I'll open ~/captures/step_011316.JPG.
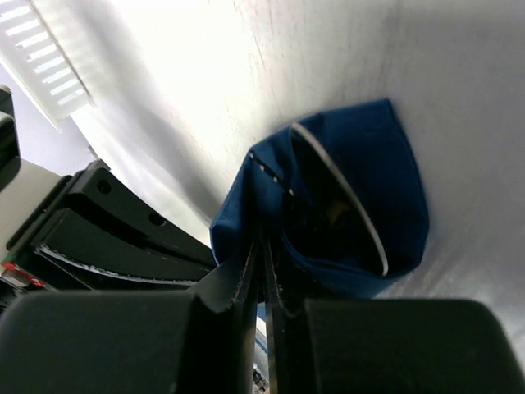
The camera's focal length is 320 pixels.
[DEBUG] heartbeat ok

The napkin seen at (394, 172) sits 7.5cm from the camera.
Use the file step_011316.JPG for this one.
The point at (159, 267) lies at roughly 16.8cm from the camera.
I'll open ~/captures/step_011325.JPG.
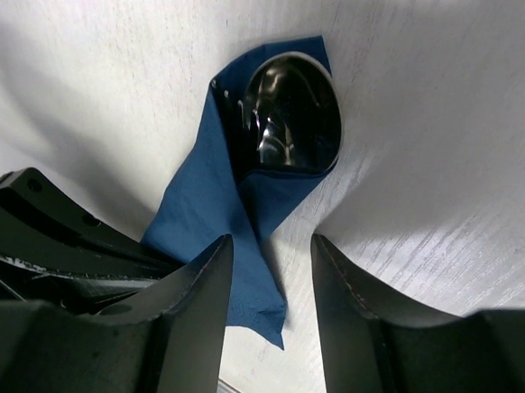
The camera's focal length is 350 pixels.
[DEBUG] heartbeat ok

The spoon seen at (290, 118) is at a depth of 11.2cm.
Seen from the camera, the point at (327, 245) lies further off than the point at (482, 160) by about 2.7cm.
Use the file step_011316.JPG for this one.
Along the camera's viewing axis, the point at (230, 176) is 16.1cm out.
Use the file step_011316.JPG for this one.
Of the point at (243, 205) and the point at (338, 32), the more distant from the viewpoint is the point at (243, 205).
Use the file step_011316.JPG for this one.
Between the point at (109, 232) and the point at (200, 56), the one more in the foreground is the point at (200, 56).
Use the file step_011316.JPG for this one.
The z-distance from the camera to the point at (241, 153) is 13.6cm.
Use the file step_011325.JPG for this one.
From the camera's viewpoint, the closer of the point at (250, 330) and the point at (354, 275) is the point at (354, 275).
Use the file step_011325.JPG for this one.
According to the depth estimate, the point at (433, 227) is 12.3cm from the camera.
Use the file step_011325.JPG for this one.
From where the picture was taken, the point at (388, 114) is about 10.8cm away.
